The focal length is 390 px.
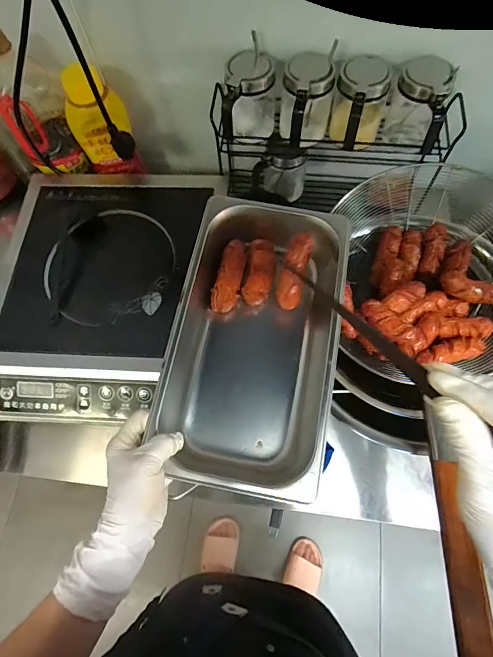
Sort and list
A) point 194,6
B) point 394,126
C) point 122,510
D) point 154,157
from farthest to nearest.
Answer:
point 154,157
point 394,126
point 194,6
point 122,510

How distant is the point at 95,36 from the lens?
0.591 meters

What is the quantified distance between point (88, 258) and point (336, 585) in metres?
1.165

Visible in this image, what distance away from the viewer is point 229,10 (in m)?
0.532

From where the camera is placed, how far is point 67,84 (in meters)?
0.582

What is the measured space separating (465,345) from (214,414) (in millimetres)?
346

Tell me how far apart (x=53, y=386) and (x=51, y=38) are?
0.529 metres

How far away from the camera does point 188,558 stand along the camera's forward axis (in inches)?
46.96

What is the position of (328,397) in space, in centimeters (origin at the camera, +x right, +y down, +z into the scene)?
(8.3, 7.0, 39.2)

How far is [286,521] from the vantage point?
123.3 cm

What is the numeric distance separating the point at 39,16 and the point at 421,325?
2.322ft

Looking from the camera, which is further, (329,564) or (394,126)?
(329,564)

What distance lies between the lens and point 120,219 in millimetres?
674

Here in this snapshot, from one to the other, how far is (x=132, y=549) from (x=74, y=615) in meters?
0.062

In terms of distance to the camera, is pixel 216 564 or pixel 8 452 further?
pixel 216 564

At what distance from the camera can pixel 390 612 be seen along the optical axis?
111.8 cm

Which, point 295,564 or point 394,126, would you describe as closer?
point 394,126

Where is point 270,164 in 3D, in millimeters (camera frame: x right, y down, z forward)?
(42, -282, 664)

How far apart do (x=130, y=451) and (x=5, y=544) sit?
1.326m

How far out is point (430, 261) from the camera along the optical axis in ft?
1.904

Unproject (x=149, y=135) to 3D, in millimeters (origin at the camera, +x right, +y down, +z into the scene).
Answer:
(-190, -379, 759)

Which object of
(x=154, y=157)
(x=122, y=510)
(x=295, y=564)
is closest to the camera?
(x=122, y=510)

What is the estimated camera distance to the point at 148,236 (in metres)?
0.709
